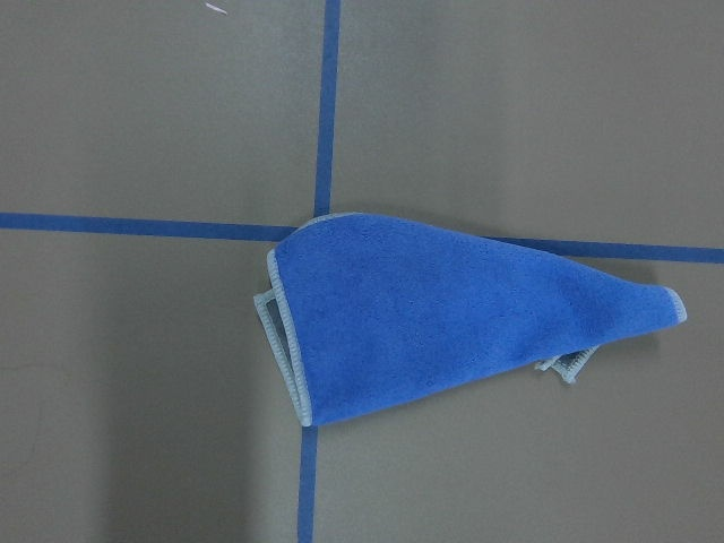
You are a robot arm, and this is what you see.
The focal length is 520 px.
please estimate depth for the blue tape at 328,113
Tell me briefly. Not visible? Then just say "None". I'd say 343 millimeters.
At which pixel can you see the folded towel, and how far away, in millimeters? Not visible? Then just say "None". 453,328, 334 millimeters
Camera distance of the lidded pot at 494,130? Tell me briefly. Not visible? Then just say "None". None
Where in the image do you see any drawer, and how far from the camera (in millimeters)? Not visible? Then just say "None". None
